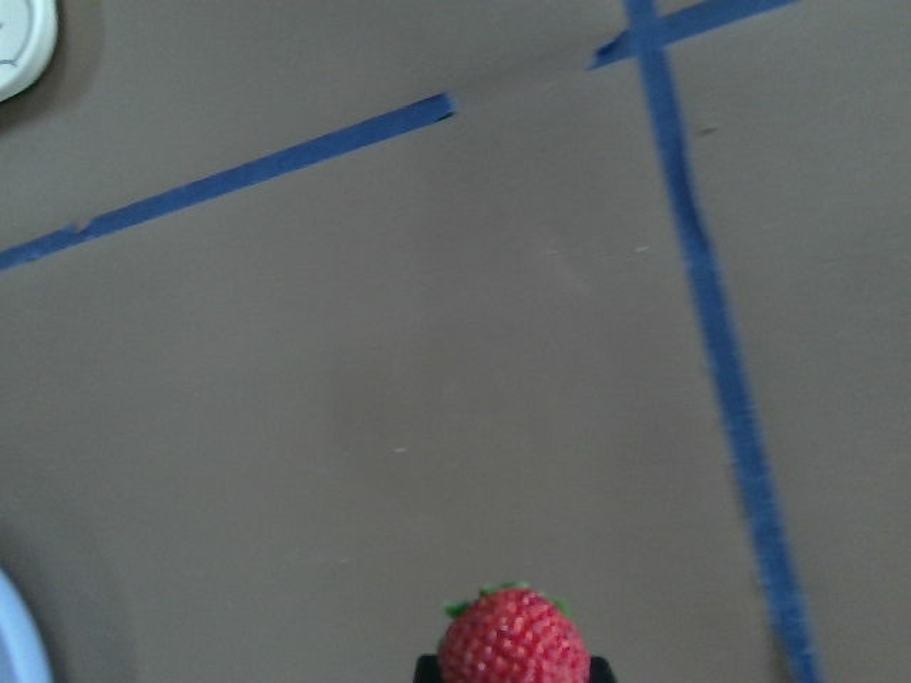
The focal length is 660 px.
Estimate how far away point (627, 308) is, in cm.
22.3
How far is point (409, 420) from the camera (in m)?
0.25
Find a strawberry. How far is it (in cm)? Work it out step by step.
Pixel: (510, 636)
Edge pixels: (446, 633), (578, 633)
Span in the image = 578 - 446 = 132 px
Physical span ~ 2.6 cm
Depth = focal length * physical span / span in the image = 660 * 2.6 / 132 = 13.0 cm
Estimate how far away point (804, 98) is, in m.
0.21
